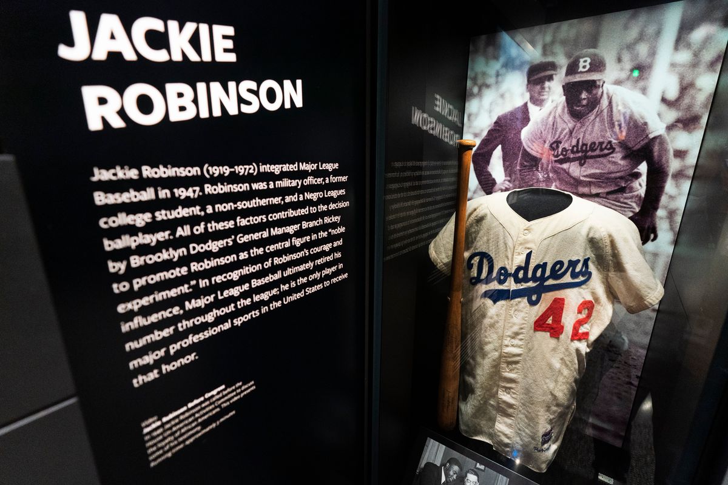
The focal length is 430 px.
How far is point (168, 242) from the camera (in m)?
0.754
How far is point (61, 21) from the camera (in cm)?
62.5
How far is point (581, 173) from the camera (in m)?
1.049
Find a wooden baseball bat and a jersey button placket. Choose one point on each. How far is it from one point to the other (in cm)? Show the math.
Wooden baseball bat: pixel (455, 301), depth ≈ 125.6 cm
Jersey button placket: pixel (511, 356), depth ≈ 122.8 cm
Difference in the image plane ≈ 21.9 cm
Depth difference = 125.6 - 122.8 = 2.8 cm
Straight-line distance = √(difference in the image plane² + depth difference²) = √(21.9² + 2.8²) = 22.1 cm
